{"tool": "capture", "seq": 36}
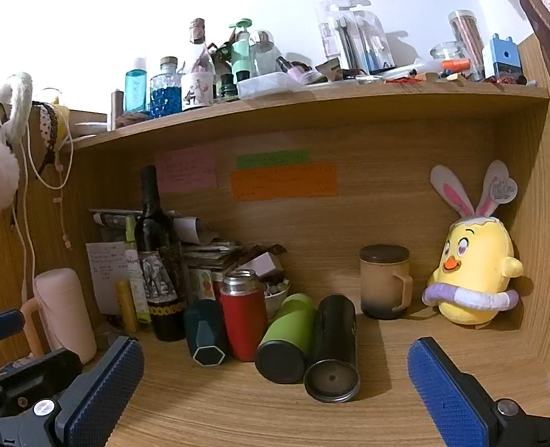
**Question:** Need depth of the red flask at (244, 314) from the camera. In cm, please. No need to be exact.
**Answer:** about 41 cm

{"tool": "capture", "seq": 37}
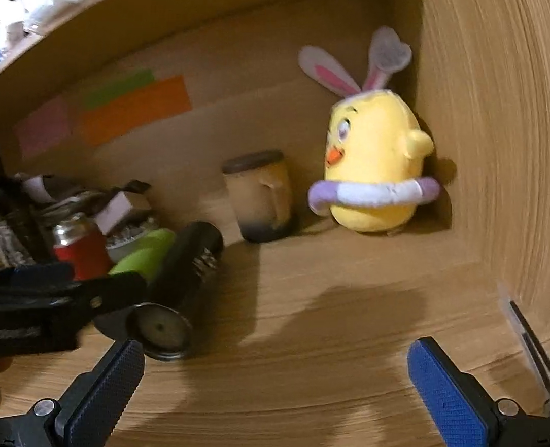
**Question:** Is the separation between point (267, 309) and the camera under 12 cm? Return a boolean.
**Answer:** false

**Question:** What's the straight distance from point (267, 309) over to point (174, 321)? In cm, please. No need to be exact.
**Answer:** about 9 cm

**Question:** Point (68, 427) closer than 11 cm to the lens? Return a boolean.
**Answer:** true

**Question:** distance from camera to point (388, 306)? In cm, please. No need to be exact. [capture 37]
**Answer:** about 25 cm

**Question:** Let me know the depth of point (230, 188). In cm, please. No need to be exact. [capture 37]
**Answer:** about 43 cm

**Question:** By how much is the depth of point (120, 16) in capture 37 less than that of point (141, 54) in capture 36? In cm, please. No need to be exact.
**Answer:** 37 cm

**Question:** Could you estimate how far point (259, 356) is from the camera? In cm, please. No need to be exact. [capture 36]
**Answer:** about 36 cm

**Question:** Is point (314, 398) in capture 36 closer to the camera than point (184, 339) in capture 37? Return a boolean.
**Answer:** false

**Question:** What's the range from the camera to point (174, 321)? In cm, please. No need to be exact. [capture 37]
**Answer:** about 24 cm

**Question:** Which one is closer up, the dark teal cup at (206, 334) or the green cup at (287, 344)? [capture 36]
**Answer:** the green cup

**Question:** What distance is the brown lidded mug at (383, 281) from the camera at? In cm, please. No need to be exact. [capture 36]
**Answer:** about 49 cm

